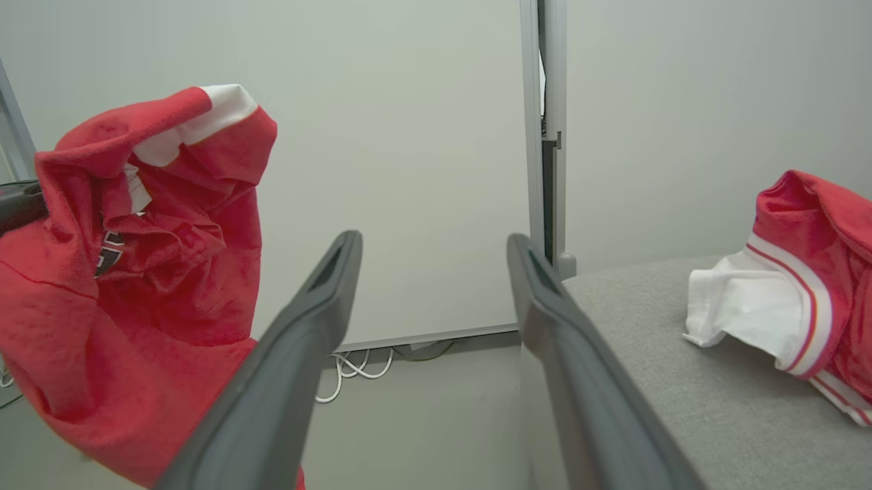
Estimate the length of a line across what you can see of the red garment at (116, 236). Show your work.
Physical size ≈ 14.4 cm
Edge pixels: (40, 181), (249, 332)
Apparent size = sqrt((249 - 40)^2 + (332 - 181)^2) = 258 px
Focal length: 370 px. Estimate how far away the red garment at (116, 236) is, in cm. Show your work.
Depth = focal length * physical size / apparent size = 370 * 14.4 / 258 = 20.7 cm
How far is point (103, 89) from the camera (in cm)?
65.8
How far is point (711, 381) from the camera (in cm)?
28.9
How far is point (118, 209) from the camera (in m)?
0.182
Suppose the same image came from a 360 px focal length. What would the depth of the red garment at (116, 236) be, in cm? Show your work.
Depth = focal length * physical size / apparent size = 360 * 14.4 / 258 = 20.1 cm
